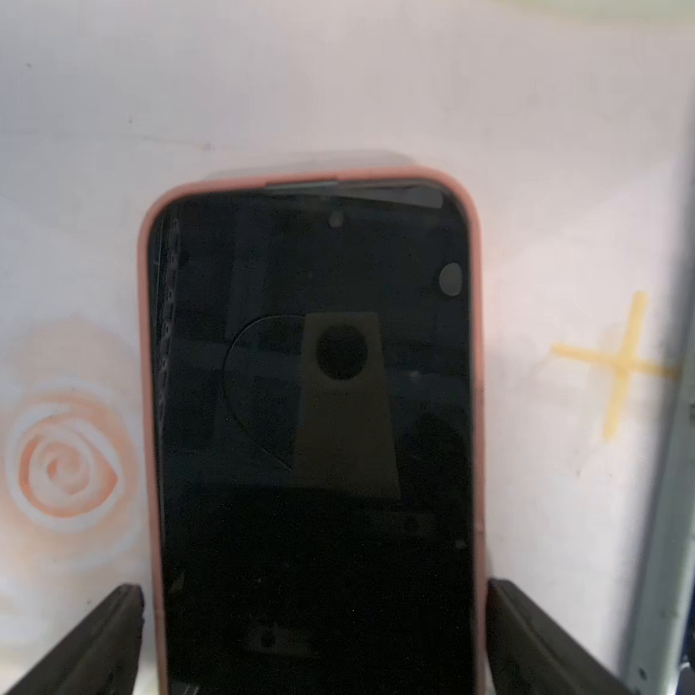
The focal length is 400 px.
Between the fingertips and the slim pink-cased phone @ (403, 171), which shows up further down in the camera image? the fingertips
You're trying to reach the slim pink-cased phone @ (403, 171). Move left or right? right
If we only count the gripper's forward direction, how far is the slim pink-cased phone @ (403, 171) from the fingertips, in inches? 1.5
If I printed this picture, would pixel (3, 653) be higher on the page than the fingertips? no
